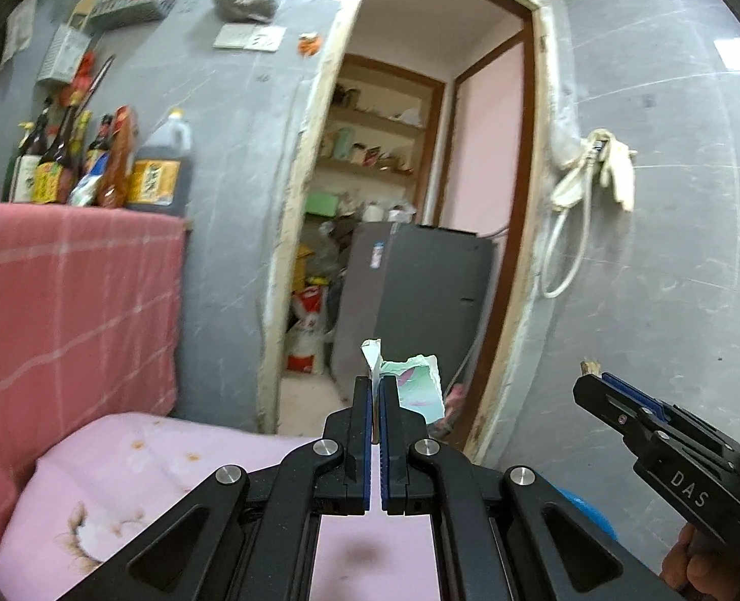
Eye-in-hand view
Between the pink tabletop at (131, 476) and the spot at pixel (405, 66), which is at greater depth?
The spot at pixel (405, 66).

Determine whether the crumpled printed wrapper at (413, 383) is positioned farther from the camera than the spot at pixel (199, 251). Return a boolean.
False

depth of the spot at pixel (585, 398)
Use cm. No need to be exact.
13 centimetres.

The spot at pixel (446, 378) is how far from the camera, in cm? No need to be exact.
131 centimetres.

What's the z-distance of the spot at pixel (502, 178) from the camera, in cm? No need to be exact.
129 centimetres.

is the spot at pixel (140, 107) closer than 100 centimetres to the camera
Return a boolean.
True

